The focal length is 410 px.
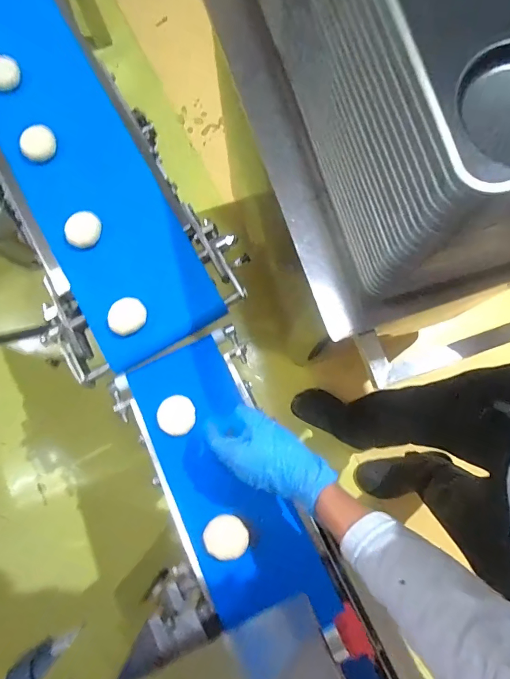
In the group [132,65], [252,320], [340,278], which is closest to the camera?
[340,278]

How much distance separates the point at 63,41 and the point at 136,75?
3.441 ft

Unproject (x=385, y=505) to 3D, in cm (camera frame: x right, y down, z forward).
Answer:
(38.7, 49.2, 121.5)

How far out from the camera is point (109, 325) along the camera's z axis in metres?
0.61

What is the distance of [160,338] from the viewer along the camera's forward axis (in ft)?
2.08

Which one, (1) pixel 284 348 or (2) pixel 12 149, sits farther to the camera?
(1) pixel 284 348

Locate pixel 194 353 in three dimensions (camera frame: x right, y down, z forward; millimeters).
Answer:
(-94, 21, 634)

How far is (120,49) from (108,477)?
1520 millimetres

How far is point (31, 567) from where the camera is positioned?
1200 mm

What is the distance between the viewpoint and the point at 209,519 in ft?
1.84

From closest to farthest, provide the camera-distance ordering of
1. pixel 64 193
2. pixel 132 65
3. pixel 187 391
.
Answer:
pixel 187 391, pixel 64 193, pixel 132 65

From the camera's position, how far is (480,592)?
1.084ft

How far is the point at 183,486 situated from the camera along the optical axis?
57.7 centimetres

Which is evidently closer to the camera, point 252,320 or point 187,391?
point 187,391

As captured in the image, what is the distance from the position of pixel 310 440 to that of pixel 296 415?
0.288ft

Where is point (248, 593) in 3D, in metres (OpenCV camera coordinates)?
(-0.008, 0.324, 0.522)

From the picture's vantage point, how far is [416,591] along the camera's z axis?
1.097 ft

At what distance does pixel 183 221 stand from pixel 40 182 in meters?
0.24

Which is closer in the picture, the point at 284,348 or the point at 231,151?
the point at 231,151

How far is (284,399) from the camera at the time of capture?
1287mm

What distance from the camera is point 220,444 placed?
0.49m

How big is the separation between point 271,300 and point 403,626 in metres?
1.02

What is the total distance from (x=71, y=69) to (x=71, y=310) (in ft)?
1.34
